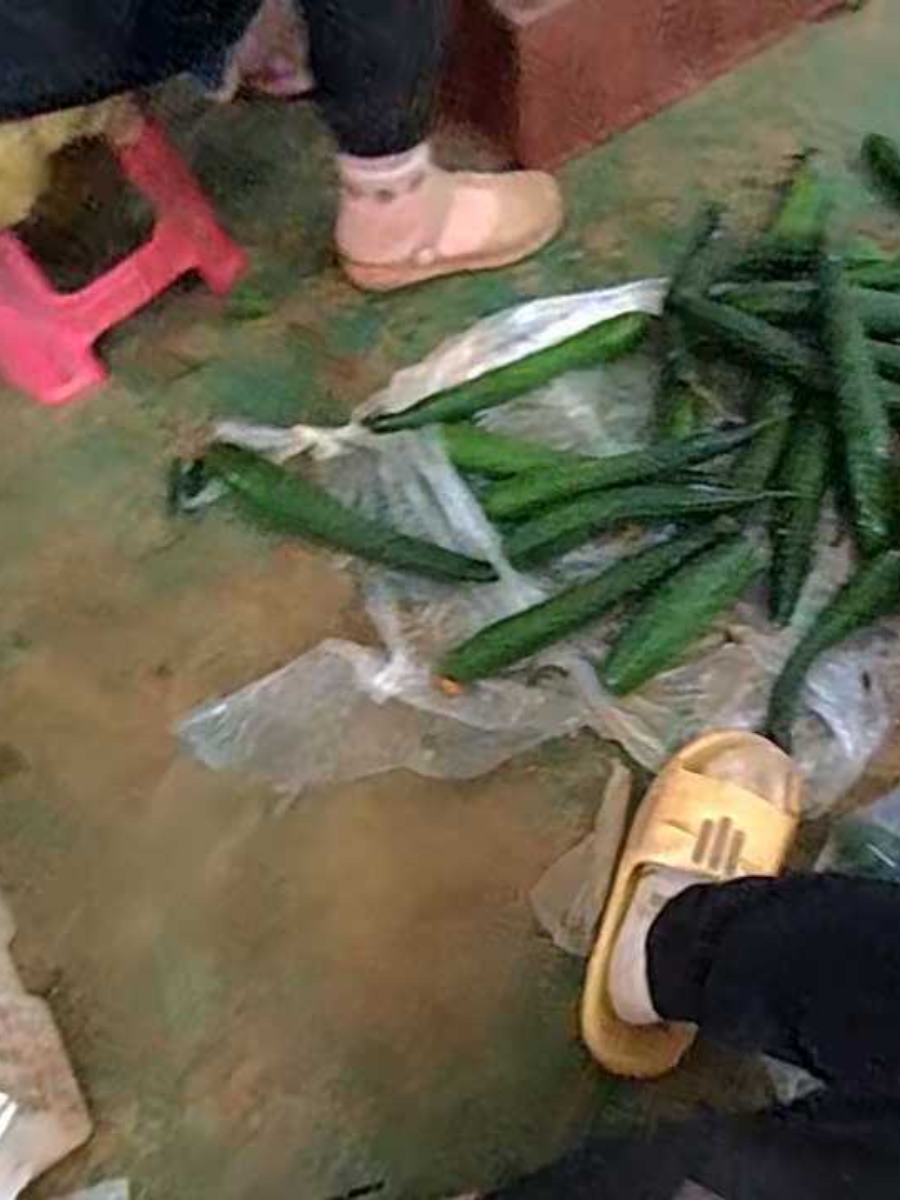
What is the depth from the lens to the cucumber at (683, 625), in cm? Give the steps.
Opposite edges: (753, 539), (605, 686)
Physical size parallel to the image plane ≈ 16.9 cm
Size in pixels = sqrt((753 - 605)^2 + (686 - 539)^2) = 209 px
Focal length ≈ 950 px
Distance from the camera = focal length * physical size / size in pixels = 950 * 16.9 / 209 = 76.8 cm
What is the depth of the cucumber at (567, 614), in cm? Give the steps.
Opposite edges: (439, 677), (732, 530)
Physical size parallel to the image plane ≈ 26.5 cm
Size in pixels = sqrt((732 - 439)^2 + (677 - 530)^2) = 328 px
Distance from the camera = focal length * physical size / size in pixels = 950 * 26.5 / 328 = 76.8 cm
